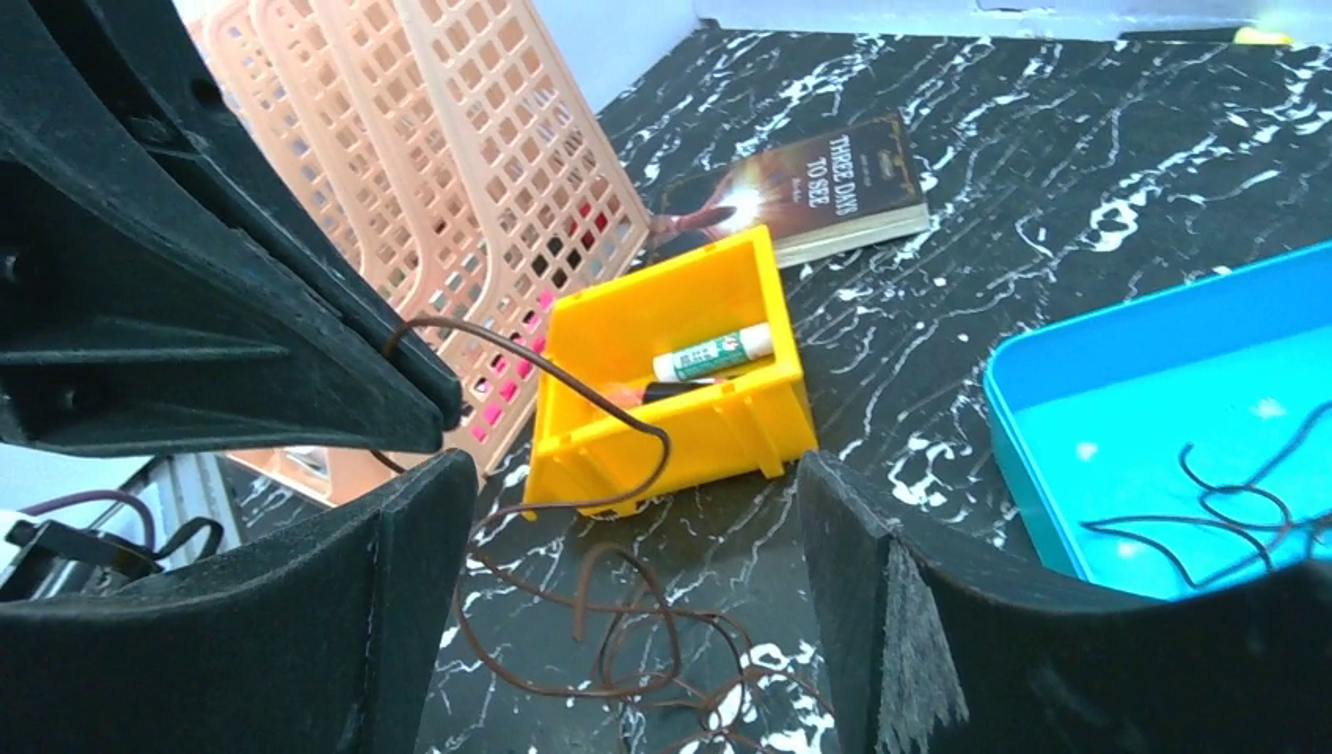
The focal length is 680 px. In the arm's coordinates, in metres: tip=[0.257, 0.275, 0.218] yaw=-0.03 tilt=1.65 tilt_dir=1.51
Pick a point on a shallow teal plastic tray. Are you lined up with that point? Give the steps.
Shallow teal plastic tray: pixel (1196, 365)
Where the gripper would land if lowered vertically: (848, 736)
Gap right in the picture ~ 0.194 m
Gap up in the picture ~ 0.132 m
Picture right, in the arm's axes = (cos(yaw), sin(yaw)) = (cos(-0.03), sin(-0.03)) = (1.000, -0.030)
Picture up, in the arm's axes = (-sin(yaw), cos(yaw)) = (0.030, 1.000)
Move = gap right * picture right + gap up * picture up = 0.194 * (1.000, -0.030) + 0.132 * (0.030, 1.000) = (0.198, 0.126) m
Target = tip + move = (0.257, 0.275) + (0.198, 0.126) = (0.455, 0.401) m
Length of the move = sqrt(0.198**2 + 0.126**2) = 0.235 m
Lined up (within 0.02 m)? 0.235 >= 0.02, so no
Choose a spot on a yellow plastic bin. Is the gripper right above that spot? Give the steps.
Yellow plastic bin: pixel (706, 294)
Where the gripper would land if lowered vertically: (848, 736)
Gap right in the picture ~ -0.025 m
Gap up in the picture ~ 0.239 m
Picture right, in the arm's axes = (cos(yaw), sin(yaw)) = (cos(-0.03), sin(-0.03)) = (1.000, -0.030)
Picture up, in the arm's axes = (-sin(yaw), cos(yaw)) = (0.030, 1.000)
Move = gap right * picture right + gap up * picture up = -0.025 * (1.000, -0.030) + 0.239 * (0.030, 1.000) = (-0.018, 0.240) m
Target = tip + move = (0.257, 0.275) + (-0.018, 0.240) = (0.239, 0.515) m
Length of the move = sqrt((-0.018)**2 + 0.240**2) = 0.241 m
Lined up (within 0.02 m)? 0.241 >= 0.02, so no
